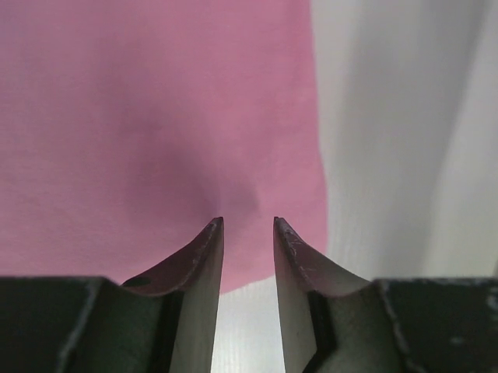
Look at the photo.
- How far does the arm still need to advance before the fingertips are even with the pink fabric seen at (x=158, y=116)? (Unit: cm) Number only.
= 5.0
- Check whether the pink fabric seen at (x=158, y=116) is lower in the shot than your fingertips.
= no
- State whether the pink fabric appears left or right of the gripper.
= left
